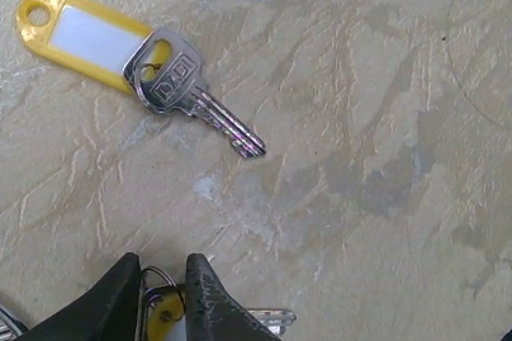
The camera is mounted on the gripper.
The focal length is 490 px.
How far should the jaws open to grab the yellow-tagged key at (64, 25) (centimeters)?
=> 2.2 cm.
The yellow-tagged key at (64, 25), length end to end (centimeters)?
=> 3.5 cm.
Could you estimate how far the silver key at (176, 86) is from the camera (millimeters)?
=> 153 mm.
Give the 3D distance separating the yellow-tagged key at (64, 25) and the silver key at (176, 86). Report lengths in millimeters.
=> 38 mm.
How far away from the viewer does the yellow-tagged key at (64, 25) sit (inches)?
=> 5.8 in.
